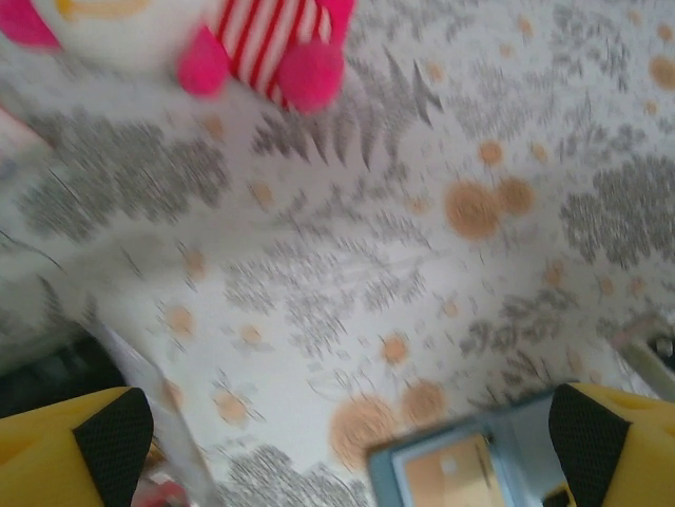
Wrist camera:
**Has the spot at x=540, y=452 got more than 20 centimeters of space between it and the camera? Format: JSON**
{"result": true}

